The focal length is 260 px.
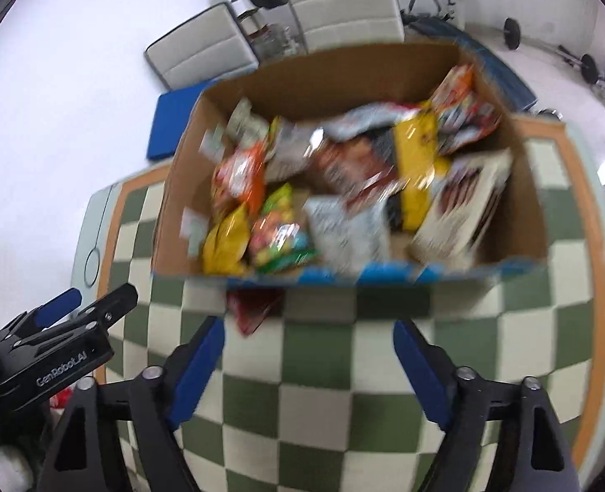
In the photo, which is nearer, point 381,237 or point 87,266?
point 381,237

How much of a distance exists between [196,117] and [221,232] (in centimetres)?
15.2

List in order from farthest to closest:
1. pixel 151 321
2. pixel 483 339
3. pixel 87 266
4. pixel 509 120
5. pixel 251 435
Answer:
pixel 87 266 > pixel 151 321 > pixel 251 435 > pixel 483 339 > pixel 509 120

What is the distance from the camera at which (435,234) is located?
0.623 feet

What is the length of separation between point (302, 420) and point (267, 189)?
10.18 inches

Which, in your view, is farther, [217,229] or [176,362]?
[217,229]

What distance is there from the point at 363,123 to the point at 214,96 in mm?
198

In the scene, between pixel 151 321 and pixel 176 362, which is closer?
pixel 176 362

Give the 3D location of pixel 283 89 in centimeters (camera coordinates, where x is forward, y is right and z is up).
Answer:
(27.3, -2.4, 19.2)

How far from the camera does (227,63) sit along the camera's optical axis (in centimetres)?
72.5

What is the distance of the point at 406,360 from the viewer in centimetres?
9.3

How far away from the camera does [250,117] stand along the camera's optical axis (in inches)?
11.41

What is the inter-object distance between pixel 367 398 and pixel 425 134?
265 mm

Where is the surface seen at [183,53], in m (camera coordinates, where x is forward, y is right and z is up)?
(0.665, -0.437, 0.699)

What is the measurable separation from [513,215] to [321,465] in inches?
11.97

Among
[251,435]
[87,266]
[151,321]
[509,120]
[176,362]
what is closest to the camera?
[176,362]

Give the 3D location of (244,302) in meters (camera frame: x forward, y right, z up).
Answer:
(0.273, -0.064, -0.062)

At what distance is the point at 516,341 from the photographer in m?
0.17

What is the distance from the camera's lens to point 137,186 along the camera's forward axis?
44.1 centimetres

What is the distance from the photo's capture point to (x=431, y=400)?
6.7 cm

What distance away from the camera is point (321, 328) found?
0.25 metres

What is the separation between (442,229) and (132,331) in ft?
1.47

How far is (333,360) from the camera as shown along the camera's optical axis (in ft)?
0.77
